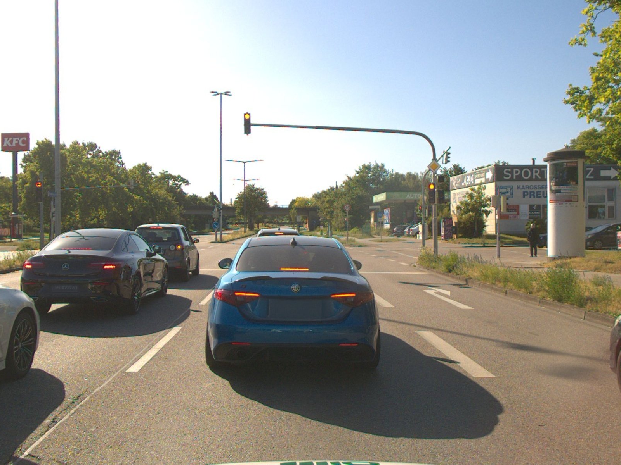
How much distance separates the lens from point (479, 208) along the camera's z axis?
55007 mm

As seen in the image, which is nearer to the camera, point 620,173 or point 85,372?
point 85,372

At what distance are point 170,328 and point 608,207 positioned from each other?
2242 inches

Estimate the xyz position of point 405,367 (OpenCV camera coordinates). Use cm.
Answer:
(106, 145, 704)

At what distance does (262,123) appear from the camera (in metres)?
26.0

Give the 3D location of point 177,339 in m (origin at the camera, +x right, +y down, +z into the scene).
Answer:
(-1.81, 1.39, 8.49)

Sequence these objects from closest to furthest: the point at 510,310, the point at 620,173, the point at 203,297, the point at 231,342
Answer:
the point at 231,342
the point at 510,310
the point at 203,297
the point at 620,173

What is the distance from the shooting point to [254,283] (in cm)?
613

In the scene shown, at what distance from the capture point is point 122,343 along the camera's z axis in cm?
810

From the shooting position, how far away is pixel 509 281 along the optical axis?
16.3m

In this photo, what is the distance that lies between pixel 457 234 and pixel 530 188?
7.70 m

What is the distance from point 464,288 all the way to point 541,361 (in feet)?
30.7

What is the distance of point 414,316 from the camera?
11.3 meters

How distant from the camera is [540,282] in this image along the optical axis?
13165mm

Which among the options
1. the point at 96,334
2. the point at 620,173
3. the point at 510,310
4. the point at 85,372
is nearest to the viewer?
the point at 85,372

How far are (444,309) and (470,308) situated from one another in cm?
58

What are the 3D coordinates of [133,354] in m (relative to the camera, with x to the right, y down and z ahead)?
(-2.12, 1.40, 7.48)

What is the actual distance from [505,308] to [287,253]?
758 cm

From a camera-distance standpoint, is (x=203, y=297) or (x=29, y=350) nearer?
(x=29, y=350)

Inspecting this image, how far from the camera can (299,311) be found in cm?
613

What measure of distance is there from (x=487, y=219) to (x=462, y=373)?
180 ft

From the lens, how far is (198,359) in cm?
670

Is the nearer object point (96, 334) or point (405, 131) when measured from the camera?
point (96, 334)
